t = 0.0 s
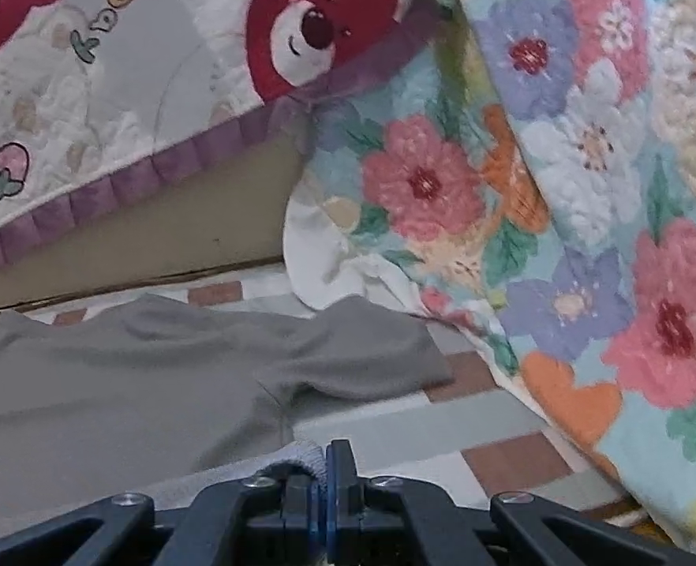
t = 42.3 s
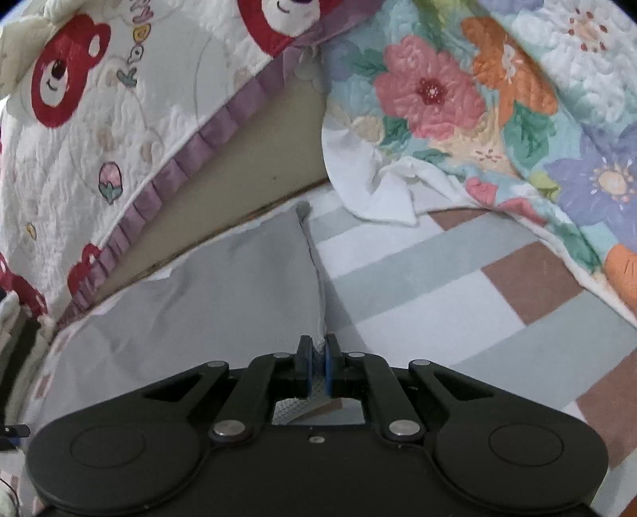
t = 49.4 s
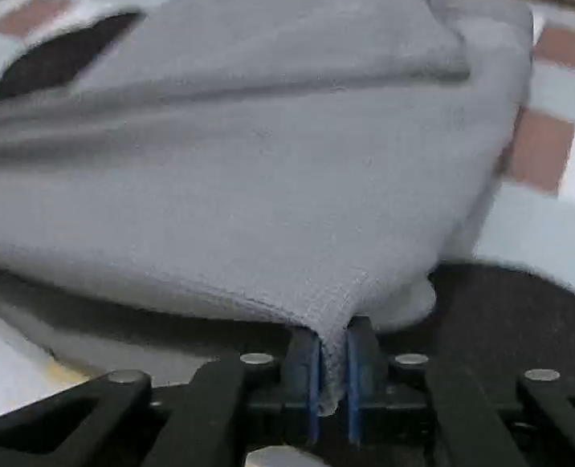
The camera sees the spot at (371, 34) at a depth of 30.5 cm.
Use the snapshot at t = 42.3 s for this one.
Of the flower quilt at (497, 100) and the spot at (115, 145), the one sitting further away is the spot at (115, 145).
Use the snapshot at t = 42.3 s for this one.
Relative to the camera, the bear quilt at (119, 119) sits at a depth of 36.7 cm.
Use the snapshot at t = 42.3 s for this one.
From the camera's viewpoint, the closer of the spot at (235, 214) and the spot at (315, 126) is the spot at (315, 126).
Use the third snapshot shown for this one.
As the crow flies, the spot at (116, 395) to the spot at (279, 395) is 2.6 cm.
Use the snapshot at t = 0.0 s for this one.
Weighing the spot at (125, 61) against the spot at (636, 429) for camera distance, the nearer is the spot at (636, 429).
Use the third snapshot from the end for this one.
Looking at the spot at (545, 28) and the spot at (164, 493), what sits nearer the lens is the spot at (164, 493).
